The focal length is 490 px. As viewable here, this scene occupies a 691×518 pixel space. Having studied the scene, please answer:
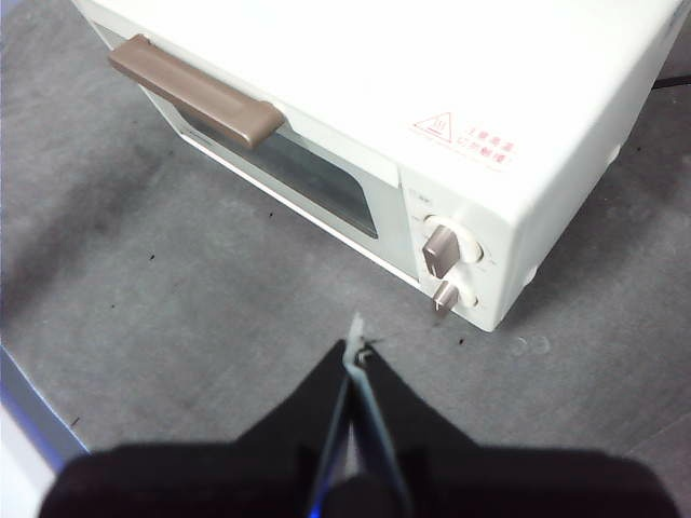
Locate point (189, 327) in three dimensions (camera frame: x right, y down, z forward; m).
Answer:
(-0.148, 0.063, 0.438)

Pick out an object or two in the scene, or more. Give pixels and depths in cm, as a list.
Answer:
- knobs (443, 250): 25.1 cm

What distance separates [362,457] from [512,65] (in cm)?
20.9

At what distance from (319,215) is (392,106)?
6.84 inches

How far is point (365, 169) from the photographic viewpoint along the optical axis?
26.5 centimetres

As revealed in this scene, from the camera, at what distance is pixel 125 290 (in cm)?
46.6

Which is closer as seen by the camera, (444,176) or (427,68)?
(444,176)

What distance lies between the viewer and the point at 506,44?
0.816 feet

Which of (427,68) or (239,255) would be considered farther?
(239,255)

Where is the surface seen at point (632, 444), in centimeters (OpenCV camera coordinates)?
(19.4, 13.0, 34.0)

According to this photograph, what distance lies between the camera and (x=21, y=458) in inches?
16.26

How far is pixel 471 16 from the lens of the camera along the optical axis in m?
0.261

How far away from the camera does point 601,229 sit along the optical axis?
0.408m

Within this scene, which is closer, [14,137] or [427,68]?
[427,68]

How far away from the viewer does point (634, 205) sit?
0.412 metres

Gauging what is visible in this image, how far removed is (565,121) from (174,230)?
381 millimetres

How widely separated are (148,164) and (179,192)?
0.058m

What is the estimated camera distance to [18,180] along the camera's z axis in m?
0.551
